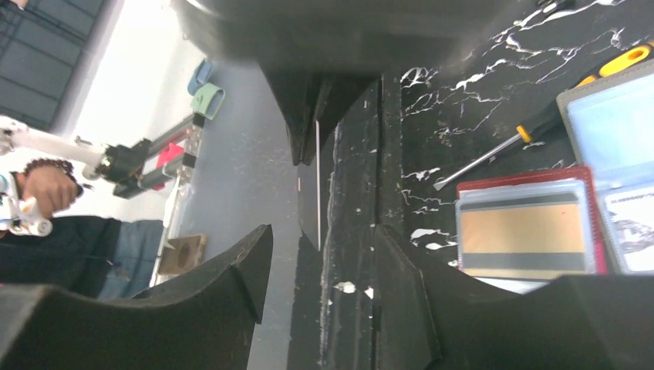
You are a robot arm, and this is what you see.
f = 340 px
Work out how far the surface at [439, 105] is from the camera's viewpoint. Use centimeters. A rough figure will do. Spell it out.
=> Thirty-seven centimetres.
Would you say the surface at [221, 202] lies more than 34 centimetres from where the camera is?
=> Yes.
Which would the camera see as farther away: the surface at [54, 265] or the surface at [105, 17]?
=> The surface at [105, 17].
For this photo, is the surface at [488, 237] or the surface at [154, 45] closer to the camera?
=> The surface at [488, 237].
